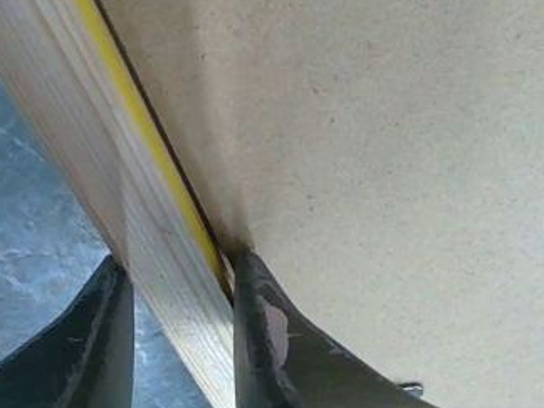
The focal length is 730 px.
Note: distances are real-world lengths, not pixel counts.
Judging from the image, how far is pixel (10, 375) from pixel (284, 232)? Answer: 8.2 centimetres
Is pixel (408, 230) nearer to the camera than pixel (111, 51), or the other way round? Answer: pixel (111, 51)
Camera-to-pixel (163, 209) range? Answer: 13.4 centimetres
So how far away from us is pixel (334, 4) in this picture? Answer: 12.1 centimetres
what is distance of pixel (10, 375) to the camera Answer: 8.4 centimetres
What distance separates pixel (284, 232) from the camera? Answer: 15.8 centimetres
How far apart are pixel (334, 4) and pixel (408, 230) in real space, point to point? Answer: 6.2 centimetres
Tell me the distance from the viewpoint to pixel (482, 41). Answer: 13.3 centimetres
